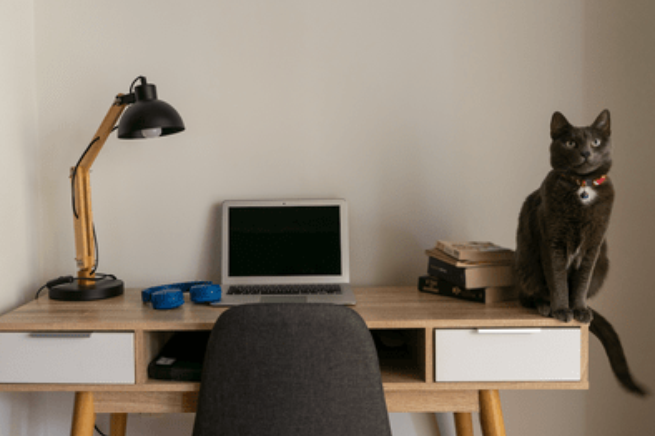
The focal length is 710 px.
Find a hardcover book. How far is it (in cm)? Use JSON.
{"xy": [464, 292], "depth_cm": 167.1}
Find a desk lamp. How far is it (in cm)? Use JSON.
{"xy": [85, 235], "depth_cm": 176.2}
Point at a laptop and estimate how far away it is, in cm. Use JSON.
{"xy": [285, 252], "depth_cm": 183.3}
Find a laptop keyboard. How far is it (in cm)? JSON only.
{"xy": [283, 290], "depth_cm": 175.9}
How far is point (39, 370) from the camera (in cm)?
153.7
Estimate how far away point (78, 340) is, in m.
1.526
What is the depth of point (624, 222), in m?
1.872
